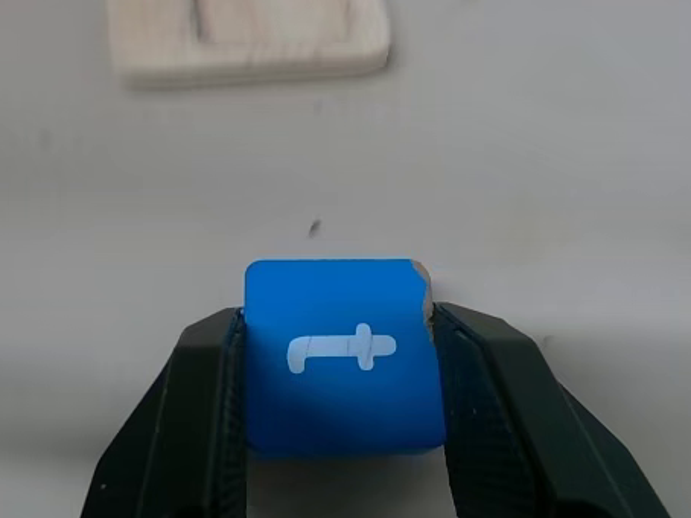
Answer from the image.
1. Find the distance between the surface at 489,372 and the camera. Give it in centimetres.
7.6
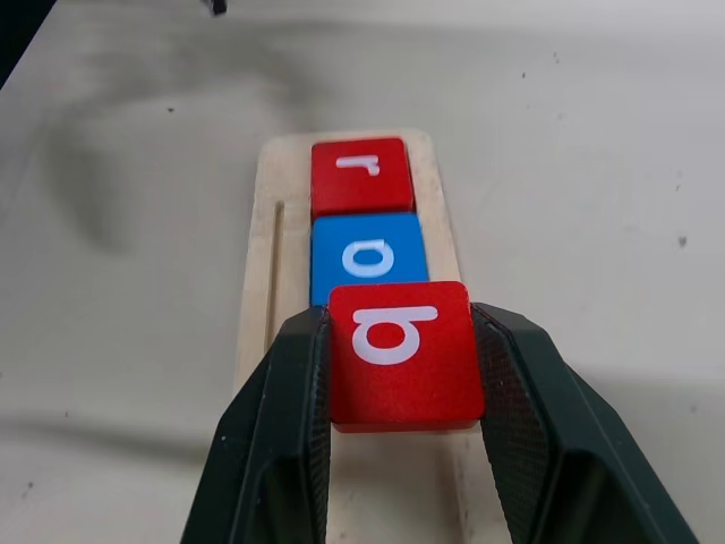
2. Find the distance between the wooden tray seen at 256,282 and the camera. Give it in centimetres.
12.9
